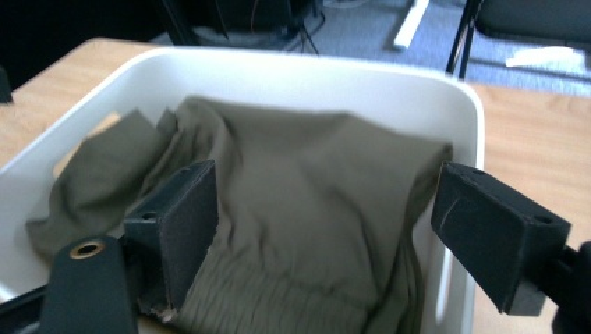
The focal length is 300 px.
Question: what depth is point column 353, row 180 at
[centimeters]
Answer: Roughly 18.6 centimeters.

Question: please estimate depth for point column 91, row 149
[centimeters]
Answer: Roughly 21.7 centimeters.

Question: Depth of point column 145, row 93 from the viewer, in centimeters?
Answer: Roughly 27.4 centimeters.

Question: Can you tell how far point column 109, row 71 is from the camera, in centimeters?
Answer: Roughly 46.0 centimeters.

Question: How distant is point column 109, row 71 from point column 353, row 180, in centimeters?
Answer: Roughly 44.8 centimeters.

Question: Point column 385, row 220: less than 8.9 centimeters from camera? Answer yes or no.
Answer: No.

